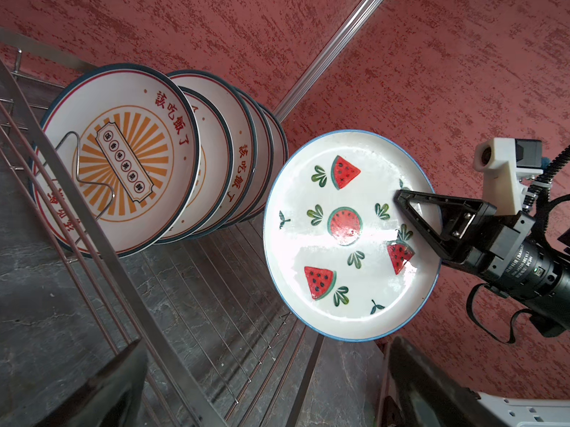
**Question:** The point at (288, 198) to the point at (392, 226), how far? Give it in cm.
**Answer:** 12.3 cm

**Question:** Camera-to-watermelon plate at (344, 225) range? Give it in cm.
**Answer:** 27.7 cm

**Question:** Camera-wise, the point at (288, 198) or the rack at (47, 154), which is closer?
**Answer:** the rack at (47, 154)

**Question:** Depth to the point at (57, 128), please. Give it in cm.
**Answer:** 23.4 cm

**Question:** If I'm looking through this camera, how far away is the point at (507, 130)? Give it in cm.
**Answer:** 61.7 cm

